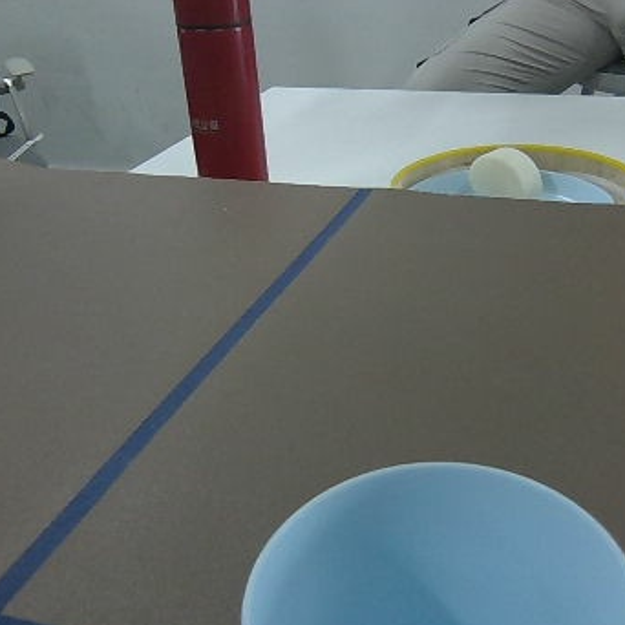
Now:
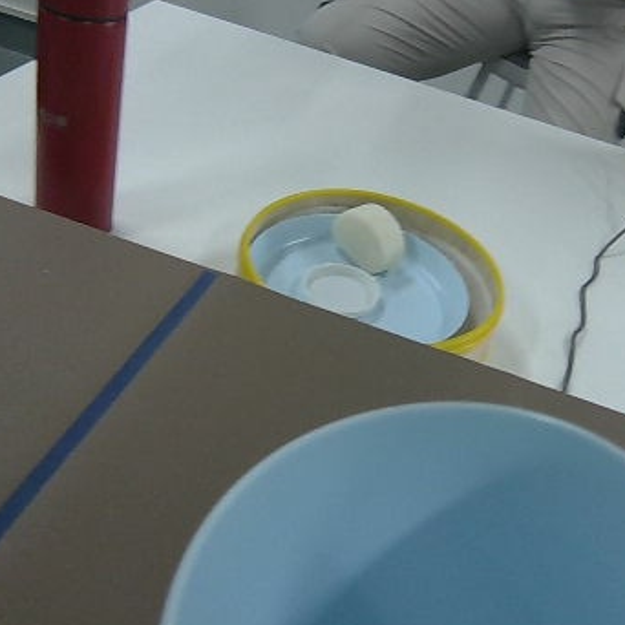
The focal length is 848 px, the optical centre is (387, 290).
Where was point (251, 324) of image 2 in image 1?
[410, 213]
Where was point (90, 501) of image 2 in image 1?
[297, 328]
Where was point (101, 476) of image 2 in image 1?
[302, 313]
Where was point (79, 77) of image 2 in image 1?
[221, 81]
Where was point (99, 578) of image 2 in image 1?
[317, 370]
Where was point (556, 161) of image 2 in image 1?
out of view
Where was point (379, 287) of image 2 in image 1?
hidden
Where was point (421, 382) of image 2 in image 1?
[582, 224]
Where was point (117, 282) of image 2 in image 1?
[285, 206]
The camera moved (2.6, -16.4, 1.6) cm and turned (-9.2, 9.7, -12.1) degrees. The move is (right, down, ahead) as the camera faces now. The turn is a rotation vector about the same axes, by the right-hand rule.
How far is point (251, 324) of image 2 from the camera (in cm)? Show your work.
Same point in image 1: (410, 213)
Lens distortion: small
Without the rotation = (410, 213) rotated by (9.2, -9.7, 12.1) degrees = (296, 63)
Disparity in y = 63 - 324 = -261 px
Pixels from centre = 63 - 290 = -227 px
Depth = (focal length * move down - pixels from centre * move ahead) / disparity = (848 * (-16.4) - (-227) * 1.6) / (-261) = (-13907.2 - (-363.2)) / (-261) = -13544 / (-261) = 51.9 cm
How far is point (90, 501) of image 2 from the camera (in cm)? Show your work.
Same point in image 1: (297, 328)
Lens distortion: small
Without the rotation = (297, 328) rotated by (9.2, -9.7, 12.1) degrees = (156, 155)
Disparity in y = 155 - 501 = -346 px
Pixels from centre = 155 - 290 = -135 px
Depth = (focal length * move down - pixels from centre * move ahead) / disparity = (848 * (-16.4) - (-135) * 1.6) / (-346) = (-13907.2 - (-216)) / (-346) = -13691.2 / (-346) = 39.6 cm
